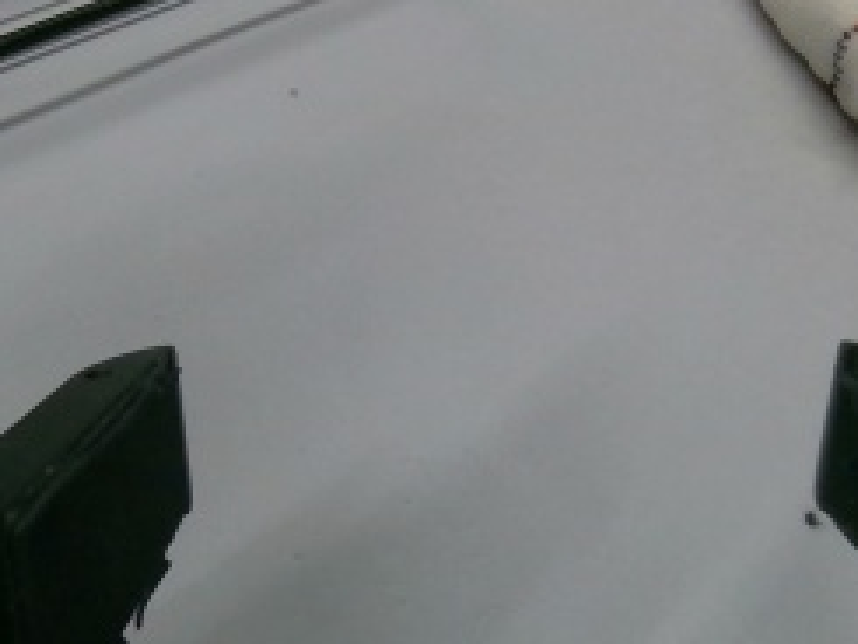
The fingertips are 3.4 cm off the table.
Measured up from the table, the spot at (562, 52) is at 0.0 cm.
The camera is 13.1 cm above the table.
